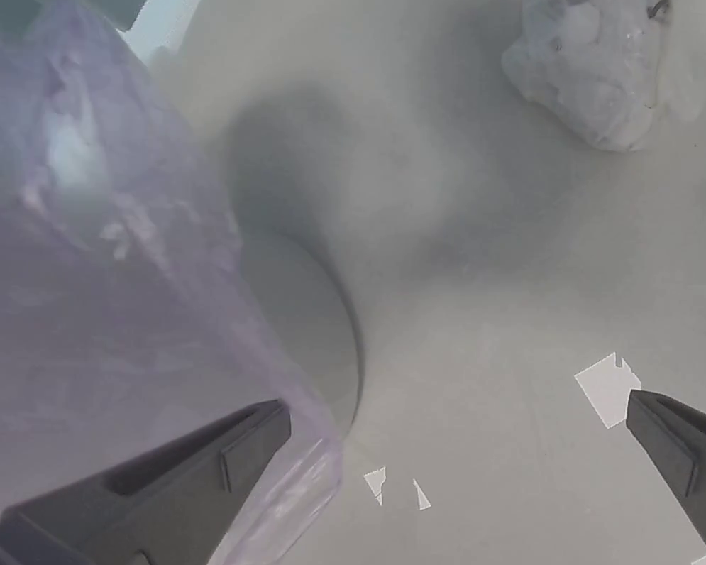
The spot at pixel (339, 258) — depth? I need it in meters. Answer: Estimated at 0.248m.
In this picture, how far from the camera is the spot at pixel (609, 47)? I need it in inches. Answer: I'd estimate 4.3in.
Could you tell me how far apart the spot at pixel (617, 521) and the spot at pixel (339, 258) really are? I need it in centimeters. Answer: They're about 23.5cm apart.
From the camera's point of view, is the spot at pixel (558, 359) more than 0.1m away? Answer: Yes
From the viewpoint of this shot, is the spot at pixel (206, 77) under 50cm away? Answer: Yes
